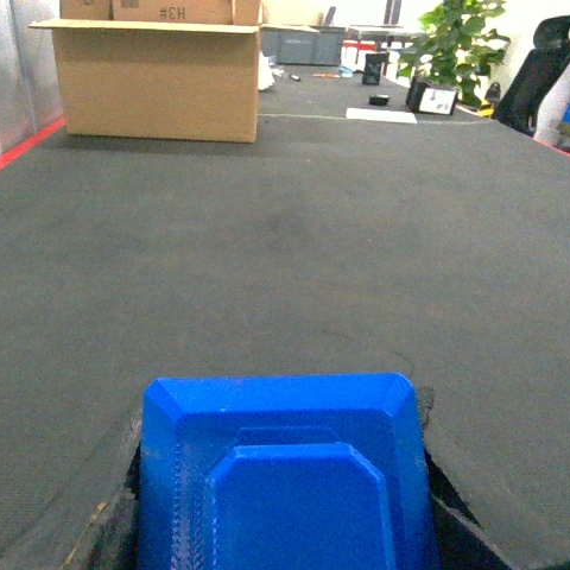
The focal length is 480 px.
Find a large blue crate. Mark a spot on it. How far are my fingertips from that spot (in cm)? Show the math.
Where the fingertips would meet: at (276, 405), depth ≈ 10.0 cm
Large blue crate: at (280, 474), depth ≈ 6.7 cm
Ahead = object depth − fingertip depth = 6.7 − 10.0 = -3.3 cm
Right of the fingertips ≈ -0.2 cm
Down from the fingertips ≈ 0.2 cm
Distance = √(ahead² + right² + down²) = √((-3.3)² + (-0.2)² + 0.2²) = 3.3 cm
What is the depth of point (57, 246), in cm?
65.2
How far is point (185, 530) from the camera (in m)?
0.069
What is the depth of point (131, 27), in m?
0.999
